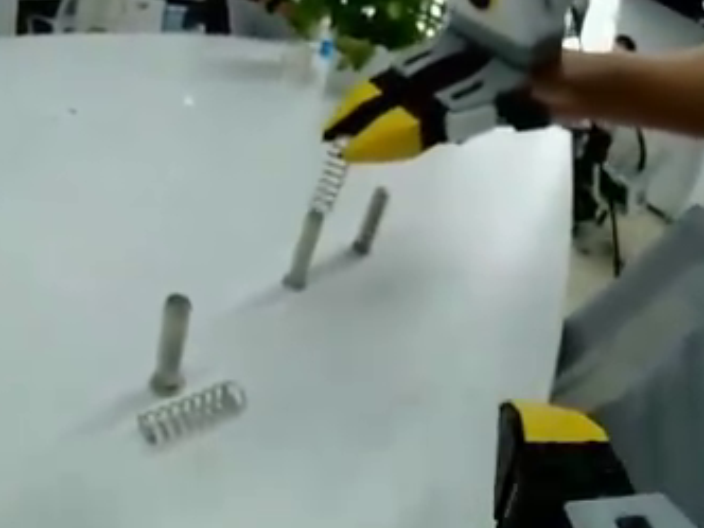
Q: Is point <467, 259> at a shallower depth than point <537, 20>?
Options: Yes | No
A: No
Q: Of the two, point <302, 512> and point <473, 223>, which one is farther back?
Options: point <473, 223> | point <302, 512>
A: point <473, 223>
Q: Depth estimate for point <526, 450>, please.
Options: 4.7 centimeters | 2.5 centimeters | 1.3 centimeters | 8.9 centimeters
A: 8.9 centimeters
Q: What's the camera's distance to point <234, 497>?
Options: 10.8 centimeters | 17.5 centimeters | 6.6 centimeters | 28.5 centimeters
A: 17.5 centimeters
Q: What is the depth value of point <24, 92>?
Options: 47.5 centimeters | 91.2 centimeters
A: 47.5 centimeters
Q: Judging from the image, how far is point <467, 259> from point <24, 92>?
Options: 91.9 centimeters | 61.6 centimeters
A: 61.6 centimeters
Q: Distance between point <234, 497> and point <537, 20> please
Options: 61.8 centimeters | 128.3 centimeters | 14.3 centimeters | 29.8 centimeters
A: 29.8 centimeters
